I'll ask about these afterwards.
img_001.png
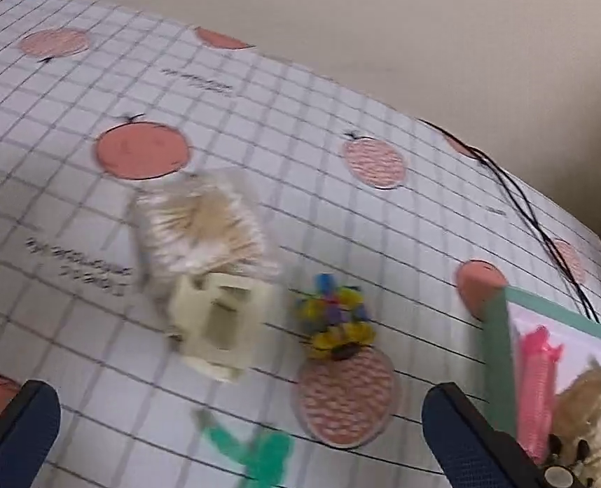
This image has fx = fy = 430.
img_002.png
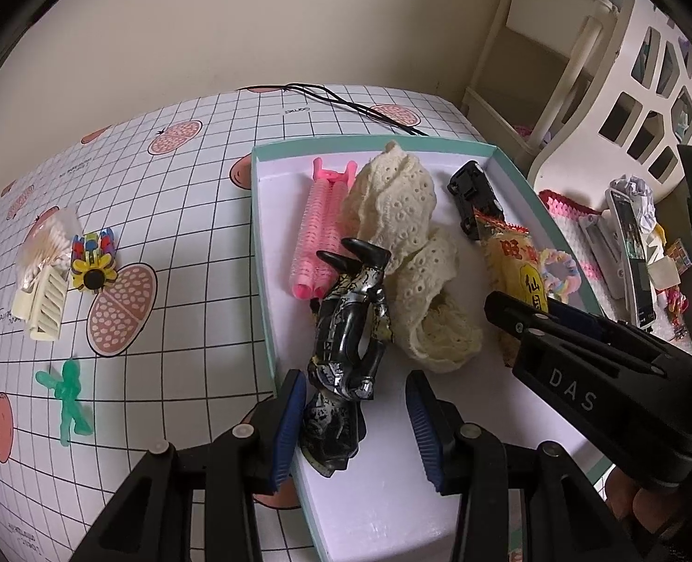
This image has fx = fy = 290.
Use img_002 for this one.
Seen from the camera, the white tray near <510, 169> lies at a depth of 22.7 cm.
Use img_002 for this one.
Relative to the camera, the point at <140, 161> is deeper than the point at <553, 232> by 3.6 cm.
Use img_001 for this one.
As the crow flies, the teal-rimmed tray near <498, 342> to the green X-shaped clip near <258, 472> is 19.2 cm.
